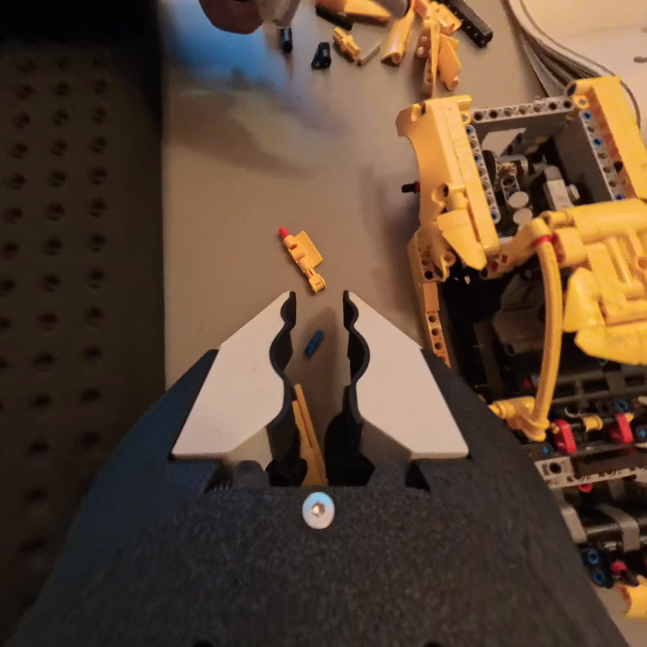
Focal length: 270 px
[INFO] viewer distance to pixel <443, 172> (cm): 13.3
[INFO] closer one (pixel <288, 58>, pixel <53, 609>): pixel <53, 609>
[INFO] depth of pixel <377, 224> (cm): 17.8
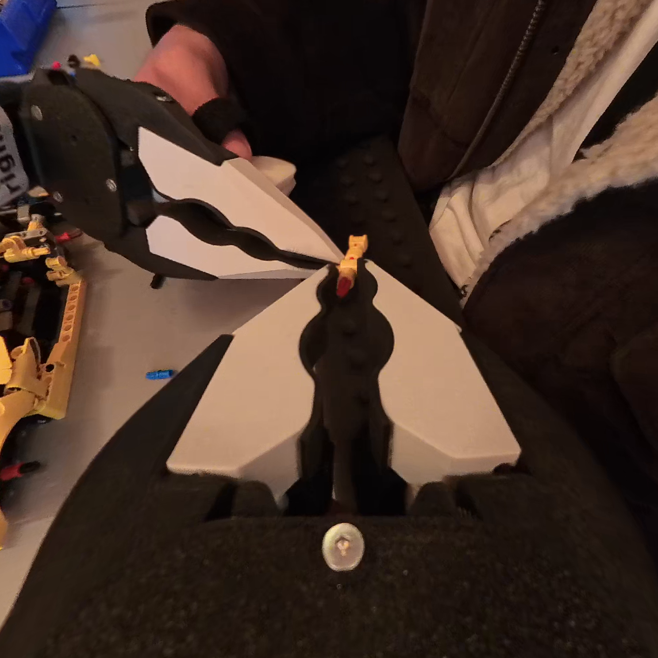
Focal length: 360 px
[INFO] viewer distance to pixel <345, 501> (cm): 19.0
[INFO] closer one (pixel <587, 493>, pixel <313, 298>): pixel <587, 493>
[INFO] depth of pixel <405, 506> (cm): 17.9
